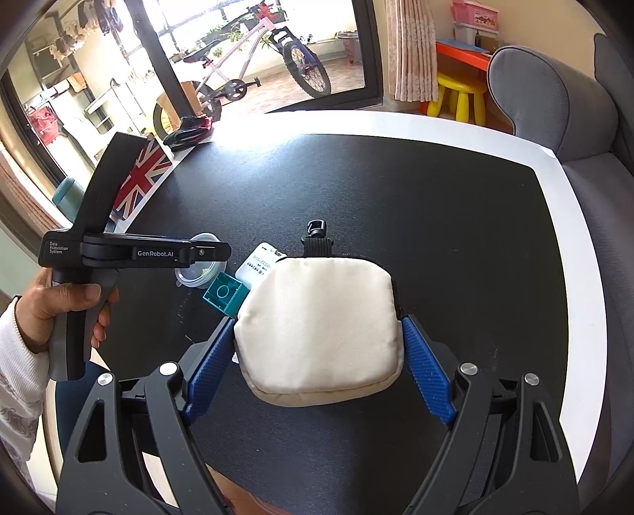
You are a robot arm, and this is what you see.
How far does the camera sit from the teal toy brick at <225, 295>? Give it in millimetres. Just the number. 202
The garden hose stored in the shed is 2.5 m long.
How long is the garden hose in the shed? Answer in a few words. 2.5 m long
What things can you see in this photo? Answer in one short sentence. There is a cream pouch, a teal toy brick, a clear round container, a hand holding a black device, a bicycle, a yellow stool and a grey sofa.
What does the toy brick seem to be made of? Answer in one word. Plastic
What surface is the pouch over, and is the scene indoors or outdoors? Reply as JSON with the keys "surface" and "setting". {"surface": "black tabletop with a white edge", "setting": "indoors"}
